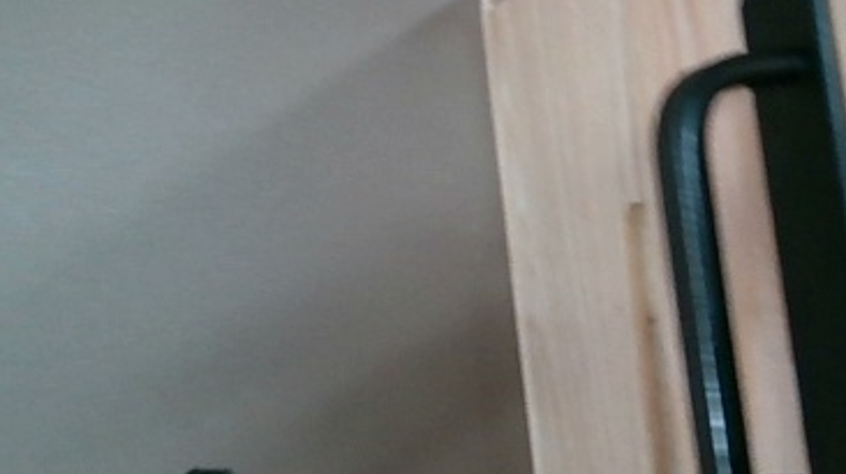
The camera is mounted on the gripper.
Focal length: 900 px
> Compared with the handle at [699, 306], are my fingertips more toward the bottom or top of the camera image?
bottom
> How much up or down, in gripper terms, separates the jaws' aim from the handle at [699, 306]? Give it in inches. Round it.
1 inch up
